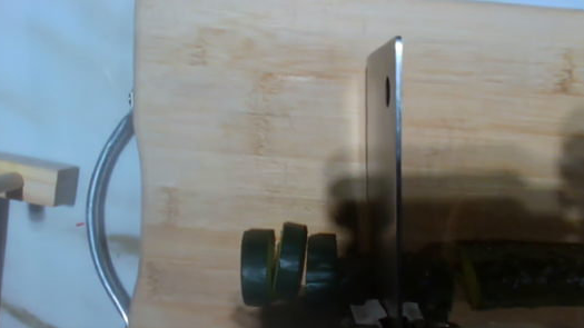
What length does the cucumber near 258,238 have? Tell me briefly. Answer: The longest side of the cucumber near 258,238 is approximately 3.6 cm.
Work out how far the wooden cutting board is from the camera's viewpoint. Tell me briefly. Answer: From the lens, the wooden cutting board is about 23.8 cm away.
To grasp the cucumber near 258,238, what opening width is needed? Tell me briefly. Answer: Measured across, the cucumber near 258,238 comes to 1.6 cm.
